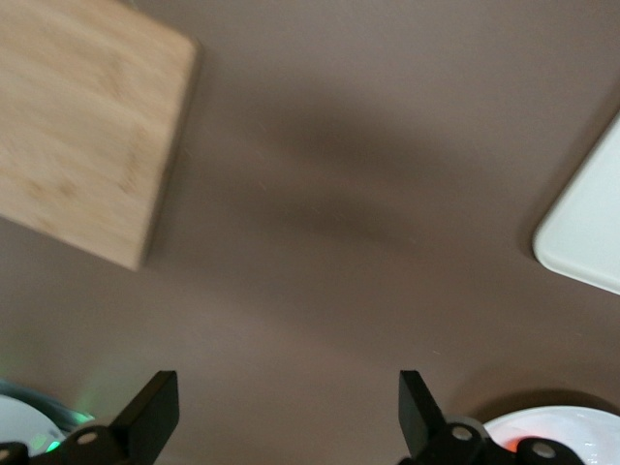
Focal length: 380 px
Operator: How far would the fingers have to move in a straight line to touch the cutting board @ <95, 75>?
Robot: approx. 29.8 cm
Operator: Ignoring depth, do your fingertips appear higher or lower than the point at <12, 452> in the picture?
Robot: higher
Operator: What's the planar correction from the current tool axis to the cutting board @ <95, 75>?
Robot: 17.1 cm to the left, 18.3 cm up
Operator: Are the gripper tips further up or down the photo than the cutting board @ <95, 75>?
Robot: down
